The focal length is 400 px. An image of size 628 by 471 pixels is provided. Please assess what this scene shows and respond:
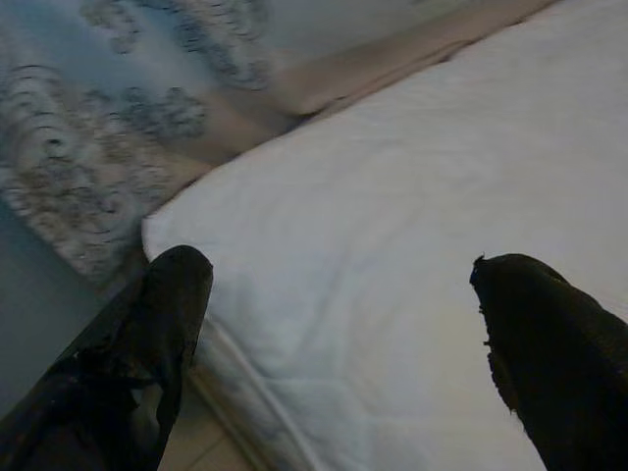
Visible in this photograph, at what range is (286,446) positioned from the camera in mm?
345

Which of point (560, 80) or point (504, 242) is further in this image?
point (560, 80)

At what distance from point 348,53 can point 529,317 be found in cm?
61.6

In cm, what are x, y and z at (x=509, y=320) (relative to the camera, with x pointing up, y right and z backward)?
(-1.9, 4.3, -8.7)

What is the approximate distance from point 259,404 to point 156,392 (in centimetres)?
32.7

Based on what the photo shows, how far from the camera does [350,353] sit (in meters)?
0.30

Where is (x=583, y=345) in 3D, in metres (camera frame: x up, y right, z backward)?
(-0.019, 0.044, -0.065)

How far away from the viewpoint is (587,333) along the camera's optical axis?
0.07 meters

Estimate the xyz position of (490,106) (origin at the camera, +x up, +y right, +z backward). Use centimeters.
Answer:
(17.0, 23.9, -53.8)

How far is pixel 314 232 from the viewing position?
0.39 m

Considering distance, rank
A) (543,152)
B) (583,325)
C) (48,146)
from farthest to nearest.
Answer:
(543,152) → (48,146) → (583,325)

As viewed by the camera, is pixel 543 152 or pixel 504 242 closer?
pixel 504 242

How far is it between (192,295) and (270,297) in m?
0.27

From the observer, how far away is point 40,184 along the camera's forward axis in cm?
39.0

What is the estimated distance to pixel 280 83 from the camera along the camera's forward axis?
0.55m

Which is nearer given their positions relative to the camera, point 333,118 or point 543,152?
point 543,152

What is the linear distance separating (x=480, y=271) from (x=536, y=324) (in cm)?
2.4

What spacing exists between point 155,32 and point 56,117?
0.457 feet

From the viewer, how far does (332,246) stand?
370mm

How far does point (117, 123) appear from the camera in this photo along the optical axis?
0.44 metres

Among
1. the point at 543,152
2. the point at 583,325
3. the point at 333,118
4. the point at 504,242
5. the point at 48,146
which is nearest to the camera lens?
the point at 583,325

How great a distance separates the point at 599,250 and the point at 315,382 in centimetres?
25.4

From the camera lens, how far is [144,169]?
459 millimetres
